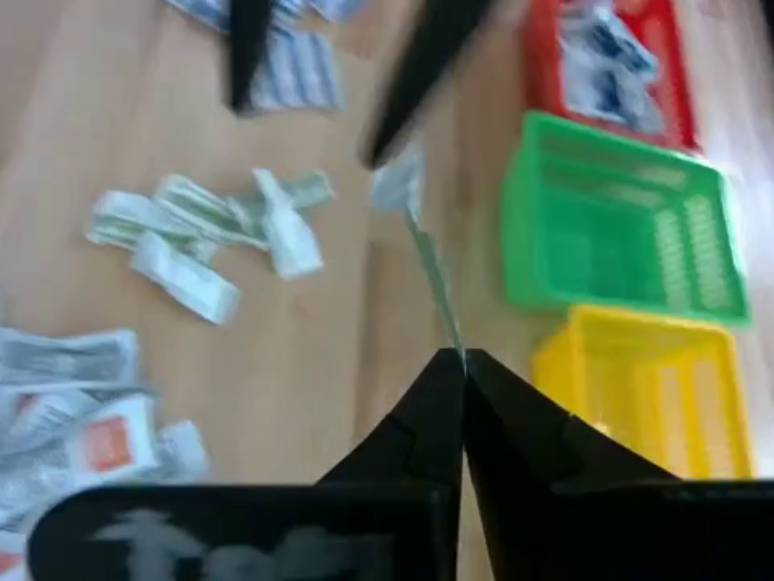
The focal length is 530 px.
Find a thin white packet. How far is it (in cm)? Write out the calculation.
Position in the image: (287, 231)
Edges: (278, 184), (301, 275)
Size in pixels = sqrt((301 - 278)^2 + (275 - 184)^2) = 94 px
True size: about 5.1 cm
Depth = focal length * true size / size in pixels = 530 * 5.1 / 94 = 28.8 cm
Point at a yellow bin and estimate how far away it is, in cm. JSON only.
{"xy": [636, 368], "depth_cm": 33.7}
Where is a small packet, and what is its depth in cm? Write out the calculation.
Position in the image: (194, 284)
Edges: (137, 247), (233, 311)
Size in pixels = sqrt((233 - 137)^2 + (311 - 247)^2) = 115 px
True size: about 5.3 cm
Depth = focal length * true size / size in pixels = 530 * 5.3 / 115 = 24.4 cm
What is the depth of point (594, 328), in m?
0.29
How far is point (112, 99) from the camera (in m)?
0.27
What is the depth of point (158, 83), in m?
0.28
